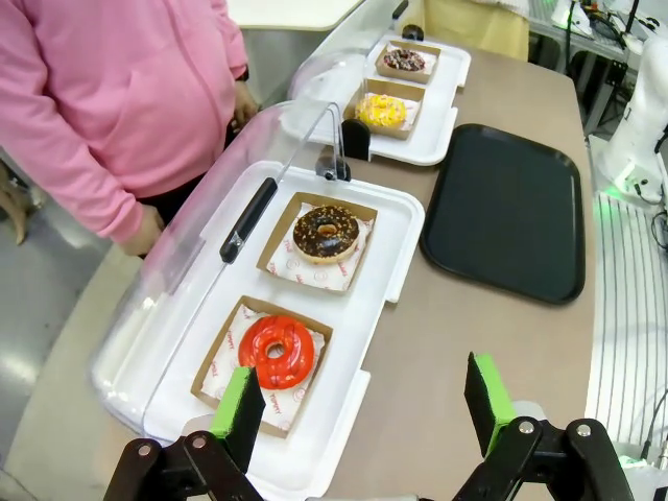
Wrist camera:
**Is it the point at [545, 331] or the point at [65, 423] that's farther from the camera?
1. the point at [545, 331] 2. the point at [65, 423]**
2.

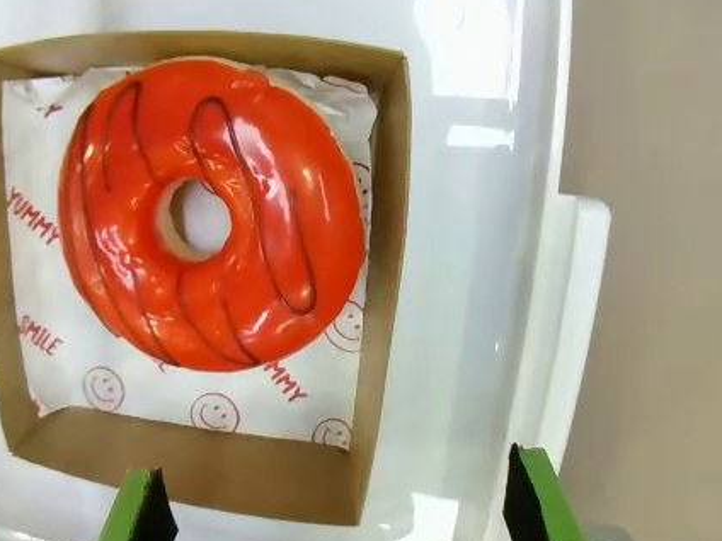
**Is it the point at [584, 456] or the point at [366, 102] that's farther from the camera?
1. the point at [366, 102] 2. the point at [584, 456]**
2.

